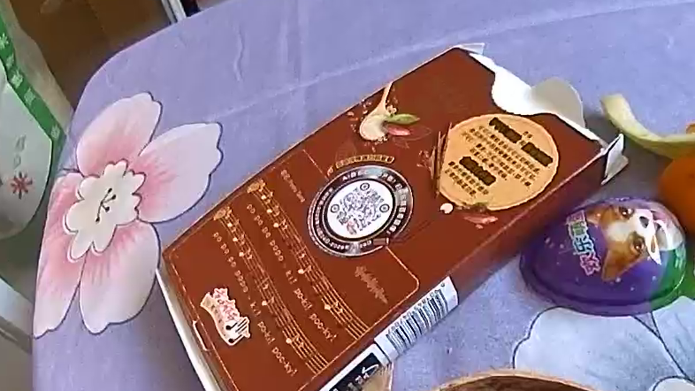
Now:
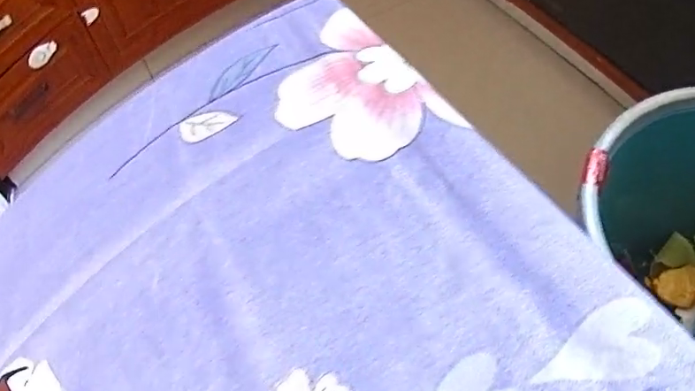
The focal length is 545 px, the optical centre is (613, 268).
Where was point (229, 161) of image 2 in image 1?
out of view
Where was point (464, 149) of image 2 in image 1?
out of view
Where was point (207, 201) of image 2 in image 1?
out of view
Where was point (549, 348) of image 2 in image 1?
out of view
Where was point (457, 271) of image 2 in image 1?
out of view
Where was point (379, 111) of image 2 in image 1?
out of view
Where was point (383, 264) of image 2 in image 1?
out of view
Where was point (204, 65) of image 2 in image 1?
out of view
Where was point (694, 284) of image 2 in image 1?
out of view
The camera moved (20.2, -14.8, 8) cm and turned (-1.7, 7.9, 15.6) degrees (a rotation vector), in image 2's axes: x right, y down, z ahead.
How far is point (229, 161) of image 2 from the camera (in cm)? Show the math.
In image 1: out of view, so can't triangulate
Depth: about 25.9 cm
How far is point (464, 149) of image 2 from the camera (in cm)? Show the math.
In image 1: out of view, so can't triangulate
Depth: about 28.0 cm
